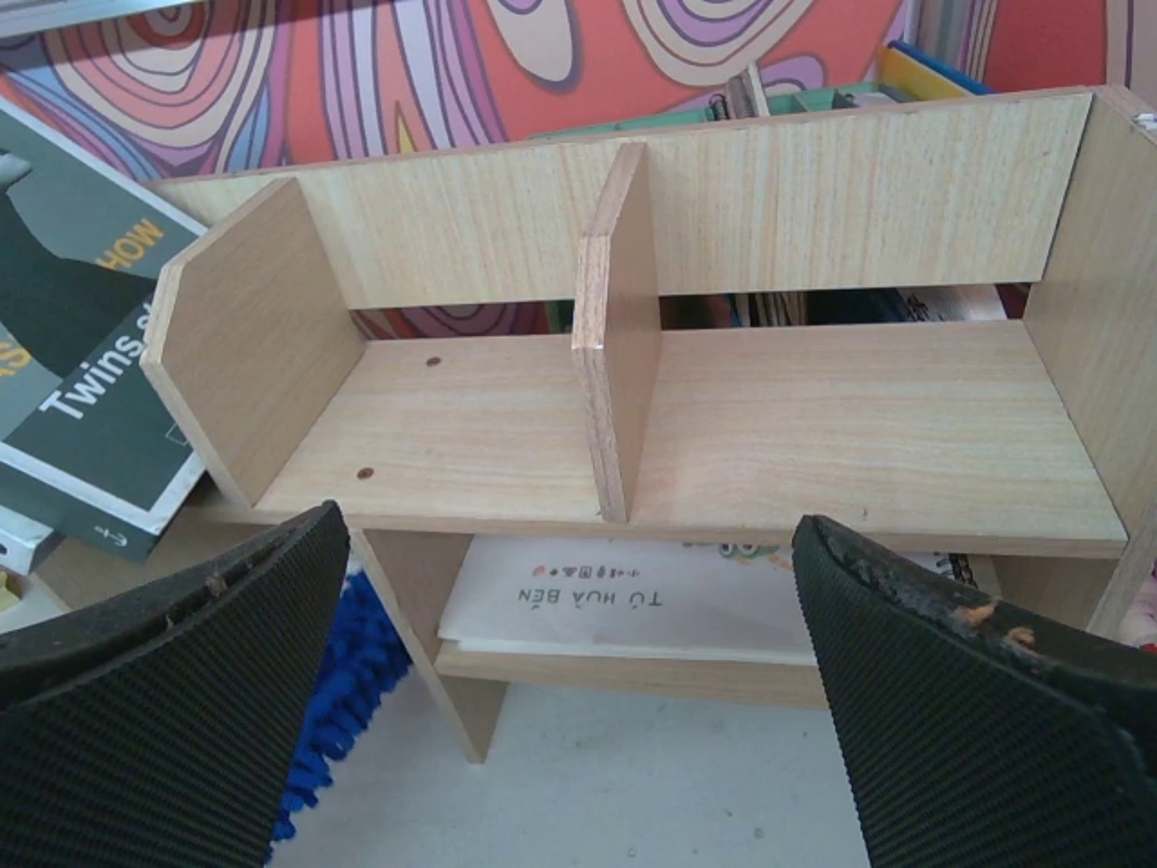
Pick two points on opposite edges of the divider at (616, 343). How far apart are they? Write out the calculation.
Physical size ≈ 15.5 cm
Endpoints: (616, 158), (616, 521)
Size in the image = 521 - 158 = 363 px
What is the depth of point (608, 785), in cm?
46.6
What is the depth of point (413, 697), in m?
0.540
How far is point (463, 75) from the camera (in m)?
0.630
